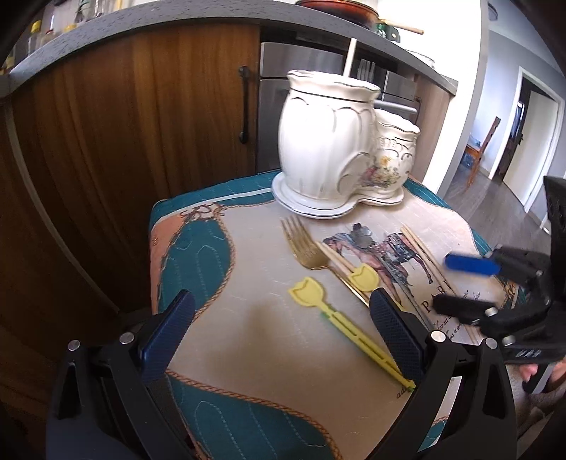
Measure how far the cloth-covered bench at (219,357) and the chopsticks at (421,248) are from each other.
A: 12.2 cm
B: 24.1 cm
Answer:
B: 24.1 cm
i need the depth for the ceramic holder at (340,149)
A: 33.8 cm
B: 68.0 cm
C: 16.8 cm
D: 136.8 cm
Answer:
C: 16.8 cm
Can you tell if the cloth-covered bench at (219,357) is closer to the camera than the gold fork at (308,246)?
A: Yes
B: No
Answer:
A: Yes
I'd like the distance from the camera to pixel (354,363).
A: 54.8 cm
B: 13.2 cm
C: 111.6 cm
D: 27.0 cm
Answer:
B: 13.2 cm
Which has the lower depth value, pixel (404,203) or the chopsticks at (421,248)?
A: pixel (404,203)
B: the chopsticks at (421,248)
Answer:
B: the chopsticks at (421,248)
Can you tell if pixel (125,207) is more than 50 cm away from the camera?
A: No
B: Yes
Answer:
A: No
